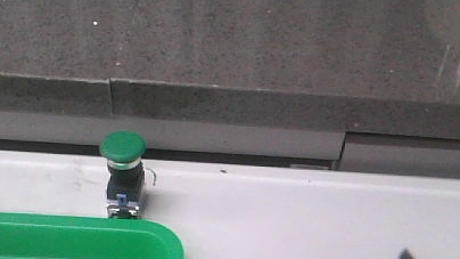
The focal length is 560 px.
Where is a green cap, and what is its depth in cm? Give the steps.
Position in the image: (123, 146)
Edges: (100, 147), (145, 147)
Size in the image = 145 - 100 = 45 px
Real size ≈ 3.7 cm
Depth = focal length × real size / size in the image = 560 × 3.7 / 45 = 46.0 cm
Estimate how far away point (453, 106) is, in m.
0.50
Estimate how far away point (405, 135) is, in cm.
52.8
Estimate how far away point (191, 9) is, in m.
0.62
